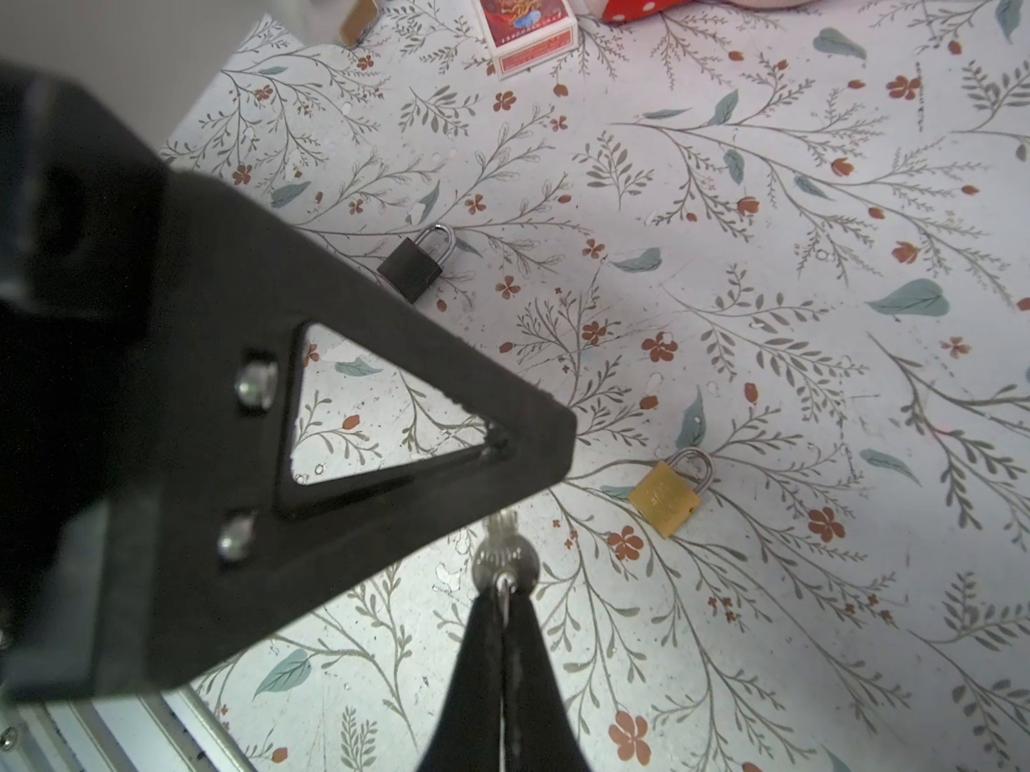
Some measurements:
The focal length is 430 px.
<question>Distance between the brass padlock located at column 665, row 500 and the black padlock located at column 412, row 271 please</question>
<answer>7.3 in.</answer>
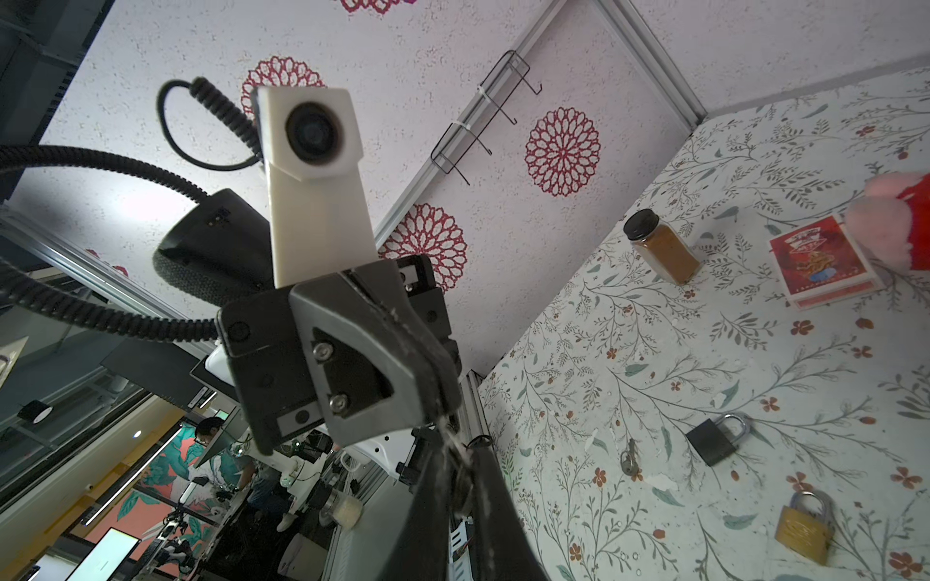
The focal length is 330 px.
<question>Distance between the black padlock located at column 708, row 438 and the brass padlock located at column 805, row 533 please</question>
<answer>3.3 in.</answer>
